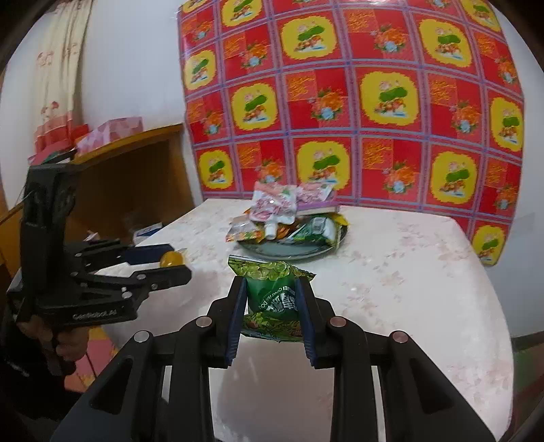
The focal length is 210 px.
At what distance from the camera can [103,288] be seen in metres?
0.112

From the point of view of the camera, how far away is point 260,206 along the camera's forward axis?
12.32 inches

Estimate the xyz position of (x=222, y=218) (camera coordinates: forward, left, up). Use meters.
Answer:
(0.433, 0.105, 0.019)

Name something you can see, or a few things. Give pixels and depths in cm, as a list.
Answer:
- green snack packet (272, 292): 11.3 cm

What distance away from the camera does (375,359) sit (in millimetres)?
61

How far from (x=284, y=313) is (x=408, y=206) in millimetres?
399

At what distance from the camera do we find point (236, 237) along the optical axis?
29.3 centimetres

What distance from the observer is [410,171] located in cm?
34.3

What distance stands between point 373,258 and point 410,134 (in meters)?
0.262

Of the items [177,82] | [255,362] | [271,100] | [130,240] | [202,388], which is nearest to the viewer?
[202,388]

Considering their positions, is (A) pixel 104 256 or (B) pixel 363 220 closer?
(A) pixel 104 256

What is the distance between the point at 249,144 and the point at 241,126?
1.92 inches

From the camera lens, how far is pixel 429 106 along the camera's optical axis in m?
0.259

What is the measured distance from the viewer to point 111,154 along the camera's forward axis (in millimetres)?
397

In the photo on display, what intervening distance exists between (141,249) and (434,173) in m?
0.496

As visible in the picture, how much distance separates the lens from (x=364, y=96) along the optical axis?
314mm

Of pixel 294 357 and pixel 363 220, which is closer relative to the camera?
pixel 294 357

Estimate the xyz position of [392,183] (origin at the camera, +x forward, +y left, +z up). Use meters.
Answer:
(0.371, -0.247, 0.092)
